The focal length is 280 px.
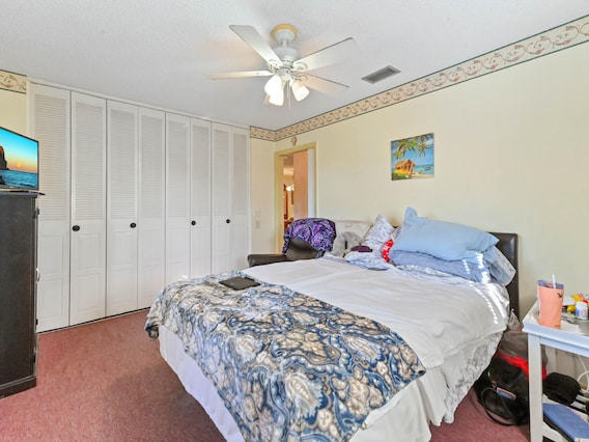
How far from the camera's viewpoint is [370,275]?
2.16 meters

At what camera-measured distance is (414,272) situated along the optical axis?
219 centimetres

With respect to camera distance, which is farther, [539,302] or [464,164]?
[464,164]

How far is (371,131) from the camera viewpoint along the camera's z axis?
3192mm

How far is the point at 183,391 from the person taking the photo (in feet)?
6.21

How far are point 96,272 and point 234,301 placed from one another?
7.75 ft

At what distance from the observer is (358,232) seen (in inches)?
122

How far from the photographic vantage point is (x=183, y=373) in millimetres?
1573

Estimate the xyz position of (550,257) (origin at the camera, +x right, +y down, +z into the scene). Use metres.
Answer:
(1.81, 0.26, 2.07)

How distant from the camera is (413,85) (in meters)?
2.79

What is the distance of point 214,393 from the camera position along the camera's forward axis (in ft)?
4.21

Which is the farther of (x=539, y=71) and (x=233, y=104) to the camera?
(x=233, y=104)

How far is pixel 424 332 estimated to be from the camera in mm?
1280

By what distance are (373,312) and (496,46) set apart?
228 cm

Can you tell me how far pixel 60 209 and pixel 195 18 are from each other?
7.69 feet

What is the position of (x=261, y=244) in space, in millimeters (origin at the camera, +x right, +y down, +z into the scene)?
(-530, 376, 4508)

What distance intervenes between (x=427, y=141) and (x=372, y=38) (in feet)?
3.61

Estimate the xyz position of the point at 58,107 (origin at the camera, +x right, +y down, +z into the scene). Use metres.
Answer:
(-2.40, -1.15, 2.79)

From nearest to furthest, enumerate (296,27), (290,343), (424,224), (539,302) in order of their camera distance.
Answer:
(290,343) → (539,302) → (296,27) → (424,224)

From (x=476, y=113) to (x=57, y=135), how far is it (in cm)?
395

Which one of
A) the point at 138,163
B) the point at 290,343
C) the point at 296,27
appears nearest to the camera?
the point at 290,343

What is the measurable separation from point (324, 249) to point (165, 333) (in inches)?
76.1

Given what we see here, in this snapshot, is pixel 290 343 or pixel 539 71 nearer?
pixel 290 343
